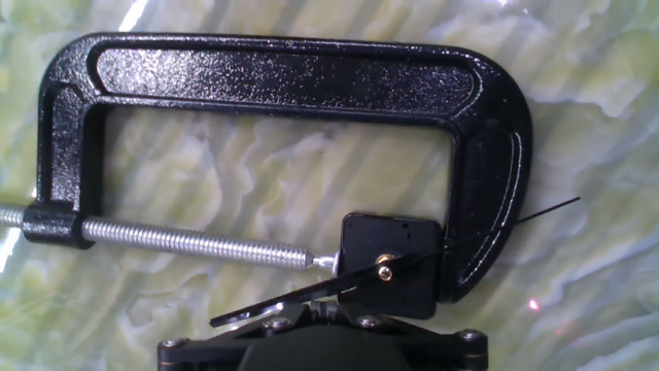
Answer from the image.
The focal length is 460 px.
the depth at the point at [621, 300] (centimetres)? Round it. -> 26 cm.
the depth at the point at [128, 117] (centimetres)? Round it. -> 29 cm.
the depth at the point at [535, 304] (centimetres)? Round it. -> 26 cm.
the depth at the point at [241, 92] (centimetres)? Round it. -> 26 cm.
